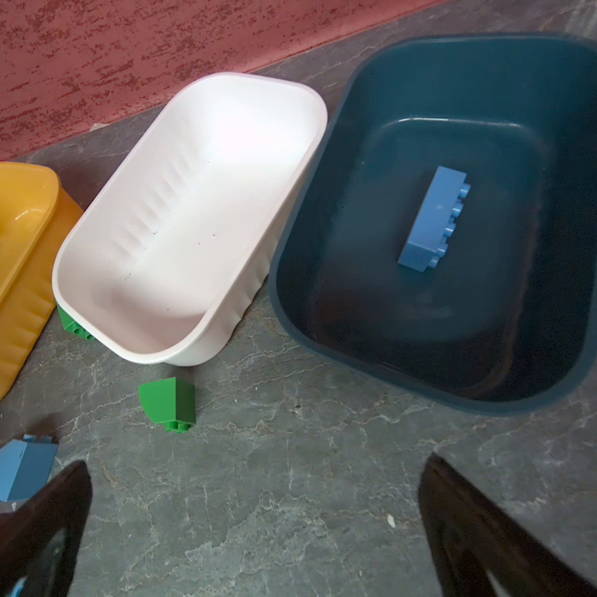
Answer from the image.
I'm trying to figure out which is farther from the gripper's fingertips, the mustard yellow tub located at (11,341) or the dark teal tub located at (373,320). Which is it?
The mustard yellow tub

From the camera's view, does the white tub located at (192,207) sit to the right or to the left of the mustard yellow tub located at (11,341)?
Right

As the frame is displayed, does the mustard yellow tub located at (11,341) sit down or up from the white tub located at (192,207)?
Down

